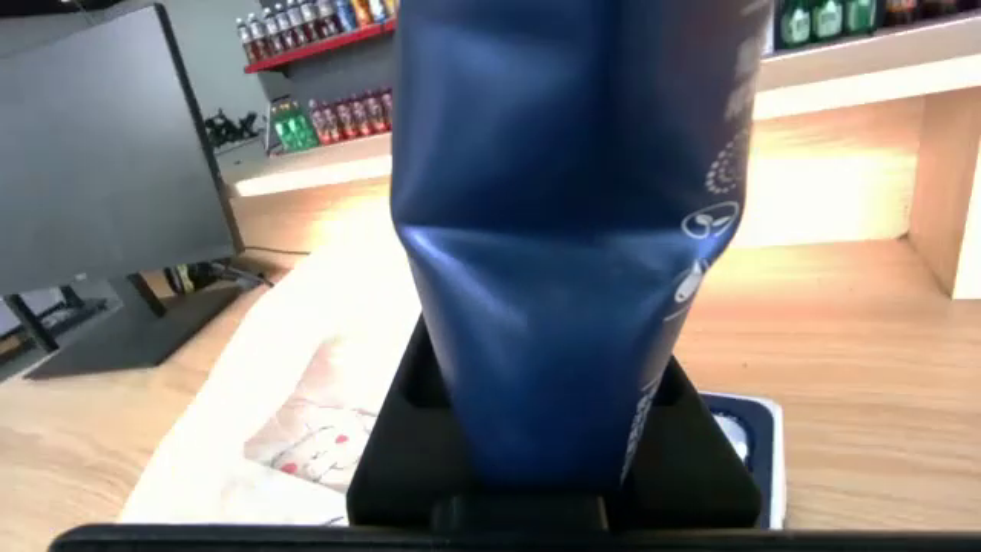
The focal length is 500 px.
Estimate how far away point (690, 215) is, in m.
0.049
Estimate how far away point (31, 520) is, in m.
0.420
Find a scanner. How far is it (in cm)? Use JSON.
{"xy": [754, 431], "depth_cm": 23.9}
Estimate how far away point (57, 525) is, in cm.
41.1
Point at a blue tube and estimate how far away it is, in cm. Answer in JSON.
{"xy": [569, 230], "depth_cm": 5.0}
